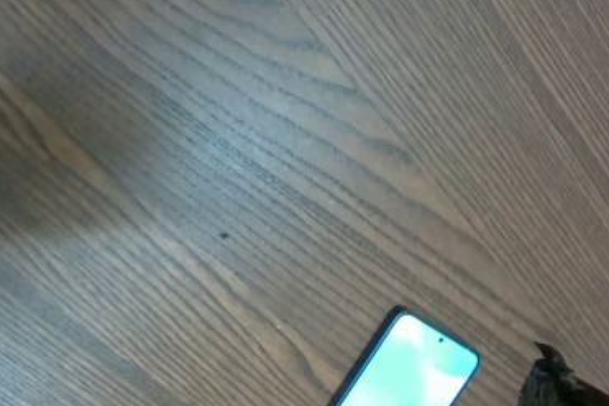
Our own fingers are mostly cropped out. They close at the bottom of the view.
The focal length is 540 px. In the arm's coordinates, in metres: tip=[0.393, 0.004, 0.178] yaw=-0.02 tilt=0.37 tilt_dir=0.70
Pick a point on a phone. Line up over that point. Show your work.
Phone: at (409, 377)
Where the gripper would land: (122, 196)
Gap right in the picture ~ 0.173 m
Gap up in the picture ~ -0.122 m
Picture right, in the arm's axes = (cos(yaw), sin(yaw)) = (cos(-0.02), sin(-0.02)) = (1.000, -0.020)
Picture up, in the arm's axes = (-sin(yaw), cos(yaw)) = (0.020, 1.000)
Move = gap right * picture right + gap up * picture up = 0.173 * (1.000, -0.020) + (-0.122) * (0.020, 1.000) = (0.171, -0.125) m
Goal = tip + move = (0.393, 0.004) + (0.171, -0.125) = (0.564, -0.121) m
Distance to move = sqrt(0.171**2 + (-0.125)**2) = 0.212 m
Lined up already (within 0.02 m)? 0.212 >= 0.02, so no
